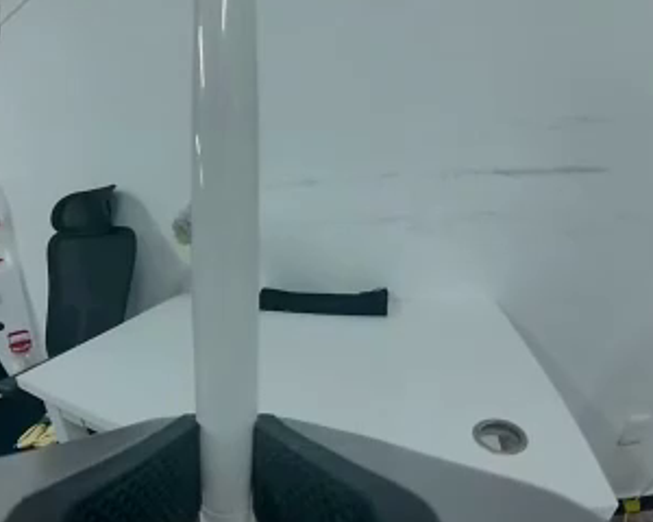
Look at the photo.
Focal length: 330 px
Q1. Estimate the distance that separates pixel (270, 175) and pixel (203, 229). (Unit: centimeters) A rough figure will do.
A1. About 78 cm, straight-line.

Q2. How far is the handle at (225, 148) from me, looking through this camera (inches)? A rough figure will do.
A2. It's about 3 in away.

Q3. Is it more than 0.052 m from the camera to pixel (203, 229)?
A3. Yep

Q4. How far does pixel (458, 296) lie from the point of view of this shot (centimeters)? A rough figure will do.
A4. Depth: 80 cm.

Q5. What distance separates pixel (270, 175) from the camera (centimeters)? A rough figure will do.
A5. Pixel (270, 175) sits about 84 cm away.

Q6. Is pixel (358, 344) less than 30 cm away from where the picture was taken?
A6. Nope

